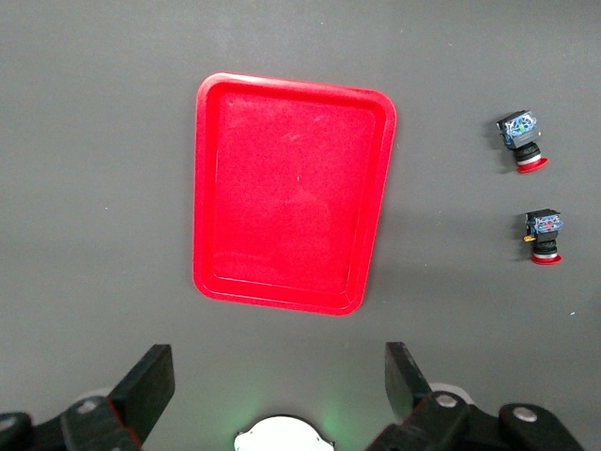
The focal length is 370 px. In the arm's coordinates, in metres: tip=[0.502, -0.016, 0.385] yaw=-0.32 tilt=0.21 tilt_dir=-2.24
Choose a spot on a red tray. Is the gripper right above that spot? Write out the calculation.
Red tray: pixel (293, 154)
Going straight down, the gripper lands at: (315, 196)
Offset right in the picture: about -0.030 m
Offset up in the picture: about 0.062 m
Picture right, in the arm's axes = (cos(yaw), sin(yaw)) = (cos(-0.32), sin(-0.32)) = (0.949, -0.315)
Picture up, in the arm's axes = (-sin(yaw), cos(yaw)) = (0.315, 0.949)
Move = offset right * picture right + offset up * picture up = -0.030 * (0.949, -0.315) + 0.062 * (0.315, 0.949) = (-0.009, 0.068) m
New position = tip + move = (0.502, -0.016) + (-0.009, 0.068) = (0.493, 0.052) m
Distance to move = sqrt((-0.009)^2 + 0.068^2) = 0.069 m
Lined up (within 0.02 m)? 0.069 >= 0.02, so no
